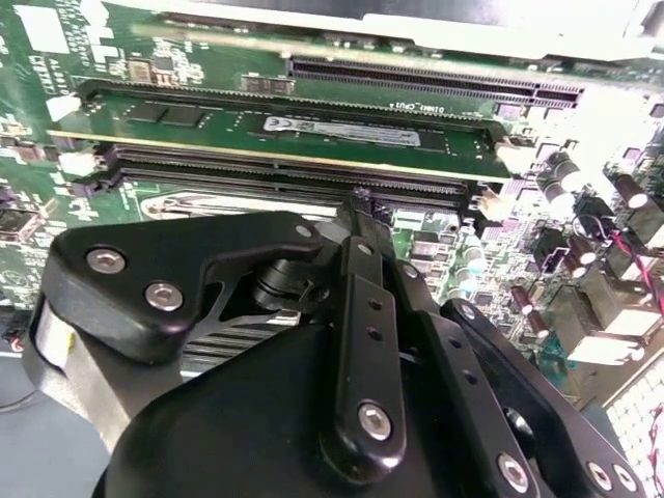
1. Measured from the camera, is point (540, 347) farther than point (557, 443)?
Yes.
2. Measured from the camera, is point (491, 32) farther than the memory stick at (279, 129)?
No.
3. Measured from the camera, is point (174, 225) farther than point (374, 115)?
No.
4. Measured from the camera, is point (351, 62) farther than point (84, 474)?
No.
